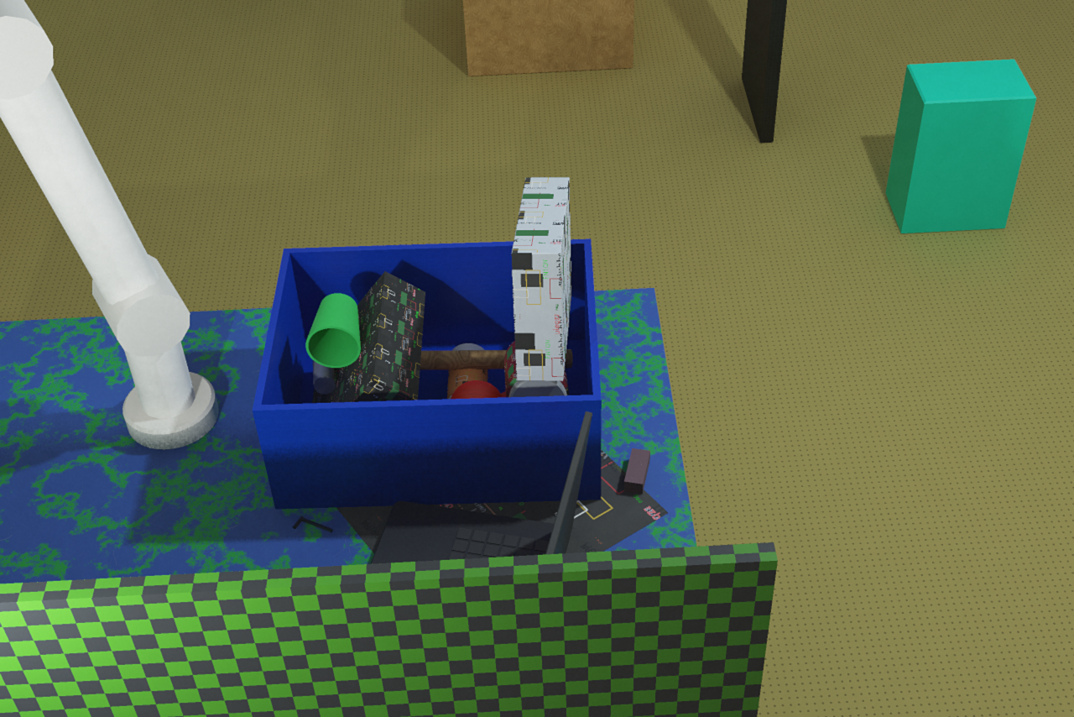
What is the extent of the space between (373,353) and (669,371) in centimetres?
124.7

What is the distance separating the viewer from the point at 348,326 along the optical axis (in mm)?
1718

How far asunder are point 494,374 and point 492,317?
7.8cm

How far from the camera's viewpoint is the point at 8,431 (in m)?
1.852

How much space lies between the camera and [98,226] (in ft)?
5.227

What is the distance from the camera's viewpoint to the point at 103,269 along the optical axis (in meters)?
1.635

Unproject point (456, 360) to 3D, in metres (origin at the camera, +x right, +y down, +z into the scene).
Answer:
(-0.103, 0.003, 1.821)

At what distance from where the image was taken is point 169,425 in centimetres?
180.2

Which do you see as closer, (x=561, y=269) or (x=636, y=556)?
(x=636, y=556)

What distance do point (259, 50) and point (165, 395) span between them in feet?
7.362

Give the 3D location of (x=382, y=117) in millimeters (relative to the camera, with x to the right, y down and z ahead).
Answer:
(-390, -608, 3571)

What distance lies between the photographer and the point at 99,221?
1590mm

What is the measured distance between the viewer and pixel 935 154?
9.883 feet

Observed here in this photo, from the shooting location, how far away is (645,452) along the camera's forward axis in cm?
176.4

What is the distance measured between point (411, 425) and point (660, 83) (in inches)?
86.75

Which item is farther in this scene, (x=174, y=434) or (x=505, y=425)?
(x=174, y=434)

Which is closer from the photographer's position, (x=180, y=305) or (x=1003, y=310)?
(x=180, y=305)
